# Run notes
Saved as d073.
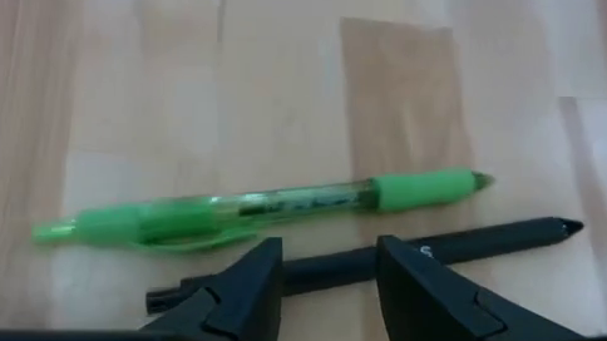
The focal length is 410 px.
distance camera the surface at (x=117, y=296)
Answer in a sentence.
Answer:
Relative to the camera, the surface at (x=117, y=296) sits at a depth of 10.9 centimetres.
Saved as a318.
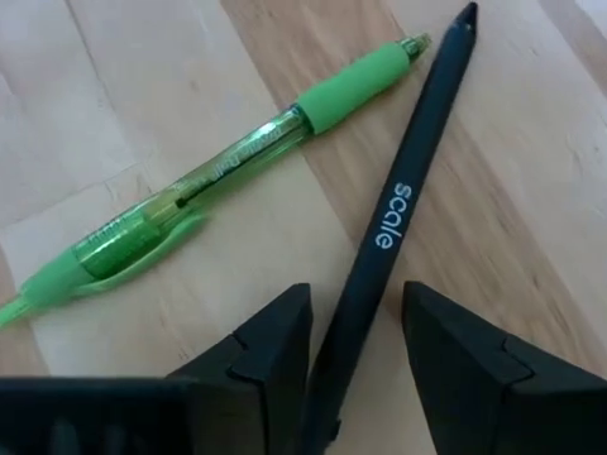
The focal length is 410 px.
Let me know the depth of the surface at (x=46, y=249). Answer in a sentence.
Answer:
Measured from the camera, the surface at (x=46, y=249) is 10.9 centimetres away.
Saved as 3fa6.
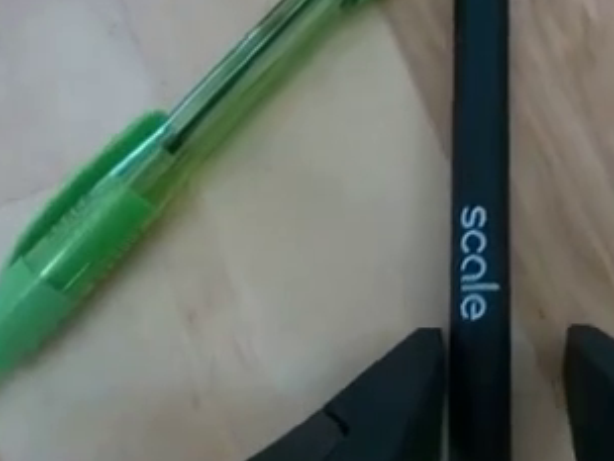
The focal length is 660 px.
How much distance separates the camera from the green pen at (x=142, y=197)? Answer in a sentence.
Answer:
The scene depth at the green pen at (x=142, y=197) is 11.5 centimetres.
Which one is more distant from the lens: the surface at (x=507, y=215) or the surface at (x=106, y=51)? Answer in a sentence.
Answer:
Of the surface at (x=507, y=215) and the surface at (x=106, y=51), the more remote from the camera is the surface at (x=106, y=51).
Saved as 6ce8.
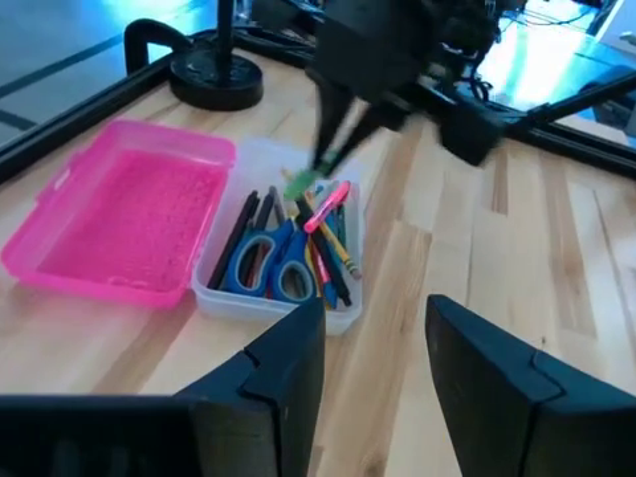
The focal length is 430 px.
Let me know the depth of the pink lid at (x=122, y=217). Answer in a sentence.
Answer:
Judging by eye, the pink lid at (x=122, y=217) is 40.1 centimetres from the camera.
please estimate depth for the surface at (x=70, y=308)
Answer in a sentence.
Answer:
The scene depth at the surface at (x=70, y=308) is 33.3 centimetres.
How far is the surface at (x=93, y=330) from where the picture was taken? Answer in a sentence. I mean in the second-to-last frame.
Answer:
Seen from the camera, the surface at (x=93, y=330) lies at a depth of 11.7 centimetres.
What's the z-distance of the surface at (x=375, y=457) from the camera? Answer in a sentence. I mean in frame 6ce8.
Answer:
Along the camera's viewing axis, the surface at (x=375, y=457) is 28.9 centimetres out.
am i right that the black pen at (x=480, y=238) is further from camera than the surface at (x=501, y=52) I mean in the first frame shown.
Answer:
no
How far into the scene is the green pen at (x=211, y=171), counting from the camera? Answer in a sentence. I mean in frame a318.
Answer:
The range from the camera to the green pen at (x=211, y=171) is 10.8 centimetres.
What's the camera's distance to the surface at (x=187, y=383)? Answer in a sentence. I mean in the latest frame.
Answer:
The z-distance from the camera to the surface at (x=187, y=383) is 30.6 centimetres.
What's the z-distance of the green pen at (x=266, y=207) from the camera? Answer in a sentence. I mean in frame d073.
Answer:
The camera is separated from the green pen at (x=266, y=207) by 12.2 centimetres.
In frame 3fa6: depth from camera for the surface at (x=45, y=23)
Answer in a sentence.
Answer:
From the lens, the surface at (x=45, y=23) is about 12.9 centimetres away.
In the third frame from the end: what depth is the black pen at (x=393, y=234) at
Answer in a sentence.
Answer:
The photo places the black pen at (x=393, y=234) at a depth of 10.0 centimetres.
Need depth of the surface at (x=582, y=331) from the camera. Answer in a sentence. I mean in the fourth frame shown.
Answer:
The range from the camera to the surface at (x=582, y=331) is 40.2 centimetres.
